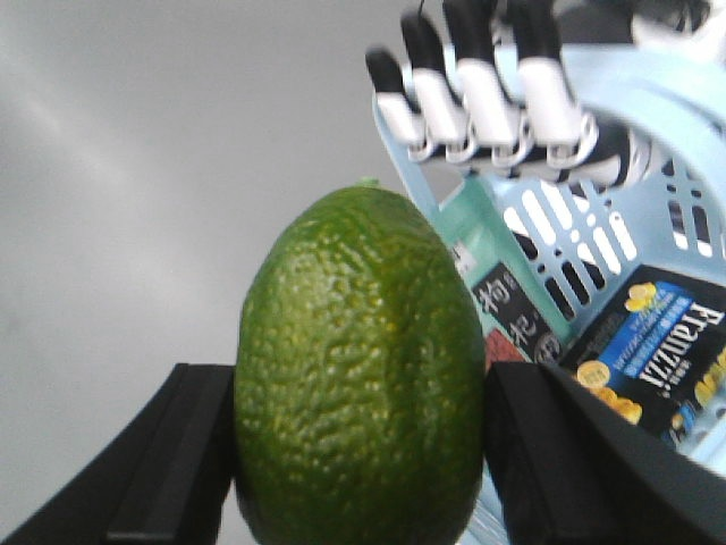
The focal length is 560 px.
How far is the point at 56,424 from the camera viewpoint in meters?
1.414

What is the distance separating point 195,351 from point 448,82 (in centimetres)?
122.4

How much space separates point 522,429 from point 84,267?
5.735 ft

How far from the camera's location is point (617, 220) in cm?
47.5

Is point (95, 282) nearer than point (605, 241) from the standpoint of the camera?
No

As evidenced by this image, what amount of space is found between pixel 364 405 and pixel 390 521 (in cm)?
2.2

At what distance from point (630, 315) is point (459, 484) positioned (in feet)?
1.266

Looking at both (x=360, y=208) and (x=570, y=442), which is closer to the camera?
(x=570, y=442)

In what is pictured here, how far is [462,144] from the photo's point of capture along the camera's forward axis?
30.5cm

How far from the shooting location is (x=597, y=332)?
0.451m

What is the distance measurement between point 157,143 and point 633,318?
1587 millimetres

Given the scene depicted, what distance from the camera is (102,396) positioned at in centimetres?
142.6

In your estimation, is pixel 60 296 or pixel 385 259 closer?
pixel 385 259

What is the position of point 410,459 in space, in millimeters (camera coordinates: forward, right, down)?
(104, 9, 37)

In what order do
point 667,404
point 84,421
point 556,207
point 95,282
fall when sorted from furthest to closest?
1. point 95,282
2. point 84,421
3. point 556,207
4. point 667,404

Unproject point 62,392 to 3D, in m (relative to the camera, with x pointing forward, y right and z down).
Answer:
(1.457, -0.760, 0.347)

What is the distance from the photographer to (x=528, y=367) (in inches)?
4.74

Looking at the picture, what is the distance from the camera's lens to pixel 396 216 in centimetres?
12.7

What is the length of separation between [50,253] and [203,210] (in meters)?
0.521

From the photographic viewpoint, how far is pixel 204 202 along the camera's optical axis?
156.2 centimetres

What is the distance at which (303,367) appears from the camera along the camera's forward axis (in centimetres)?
10.6

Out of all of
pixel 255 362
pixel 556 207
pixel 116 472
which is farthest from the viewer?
pixel 556 207

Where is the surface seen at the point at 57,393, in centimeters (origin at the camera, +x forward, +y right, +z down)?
(146.4, -77.8, 35.2)
